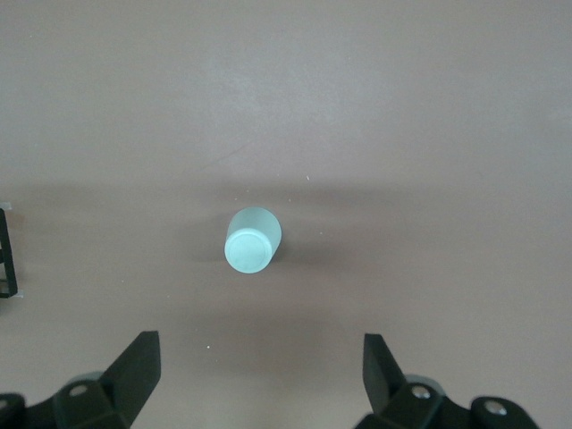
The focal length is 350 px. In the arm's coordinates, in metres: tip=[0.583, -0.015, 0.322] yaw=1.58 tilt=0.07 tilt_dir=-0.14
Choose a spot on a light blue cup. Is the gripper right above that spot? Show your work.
Light blue cup: pixel (255, 231)
Where the gripper would land: (280, 214)
Gap right in the picture ≈ -0.028 m
Gap up in the picture ≈ -0.004 m
Picture right, in the arm's axes = (cos(yaw), sin(yaw)) = (cos(1.58), sin(1.58)) = (-0.009, 1.000)
Picture up, in the arm's axes = (-sin(yaw), cos(yaw)) = (-1.000, -0.009)
Move = gap right * picture right + gap up * picture up = -0.028 * (-0.009, 1.000) + (-0.004) * (-1.000, -0.009) = (0.004, -0.028) m
New position = tip + move = (0.583, -0.015) + (0.004, -0.028) = (0.587, -0.043) m
Length of the move = sqrt(0.004^2 + (-0.028)^2) = 0.028 m
Lined up (within 0.02 m)? 0.028 >= 0.02, so no
